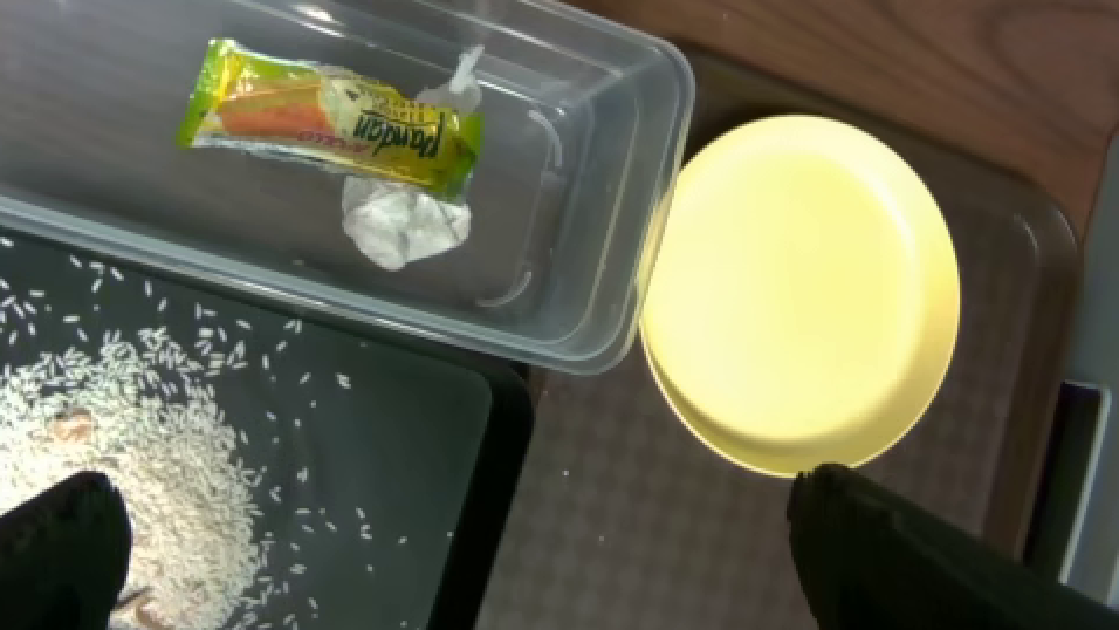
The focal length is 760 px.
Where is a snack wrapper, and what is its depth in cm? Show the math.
Pixel: (303, 111)
Endpoints: (195, 90), (479, 148)
Size in pixels = √((479 - 195)² + (148 - 90)²) = 290 px
True size ≈ 13.3 cm
Depth = focal length × true size / size in pixels = 760 × 13.3 / 290 = 34.9 cm
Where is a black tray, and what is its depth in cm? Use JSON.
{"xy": [413, 439], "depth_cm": 37.4}
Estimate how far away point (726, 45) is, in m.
0.415
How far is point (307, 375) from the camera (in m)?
0.366
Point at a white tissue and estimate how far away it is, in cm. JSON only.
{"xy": [403, 226], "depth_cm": 34.2}
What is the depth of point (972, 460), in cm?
42.7
